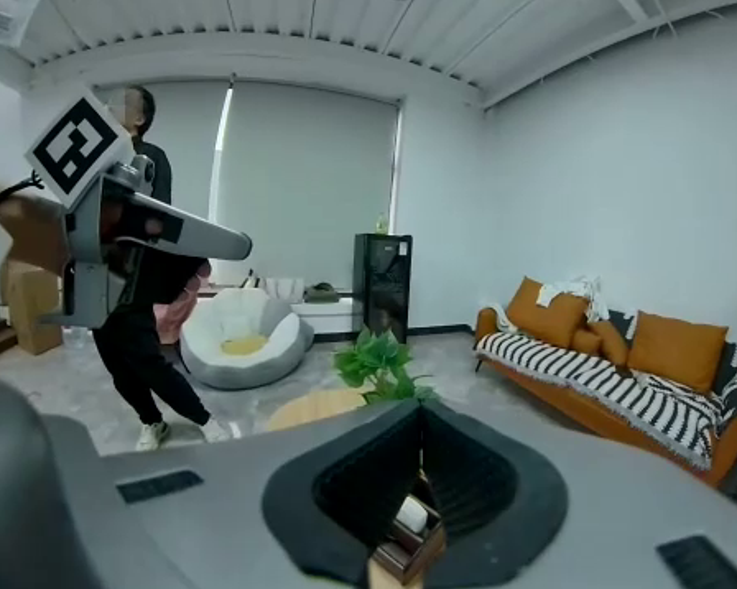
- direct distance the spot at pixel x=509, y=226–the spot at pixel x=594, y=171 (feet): 3.3
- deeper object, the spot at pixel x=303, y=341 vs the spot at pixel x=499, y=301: spot at pixel x=499, y=301
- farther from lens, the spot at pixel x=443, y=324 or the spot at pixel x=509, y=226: spot at pixel x=443, y=324
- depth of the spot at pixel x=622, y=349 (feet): 3.3
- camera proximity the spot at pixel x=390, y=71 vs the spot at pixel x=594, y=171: spot at pixel x=594, y=171
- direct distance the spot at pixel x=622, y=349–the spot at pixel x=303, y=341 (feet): 7.4
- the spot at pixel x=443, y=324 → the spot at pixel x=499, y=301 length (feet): 2.3
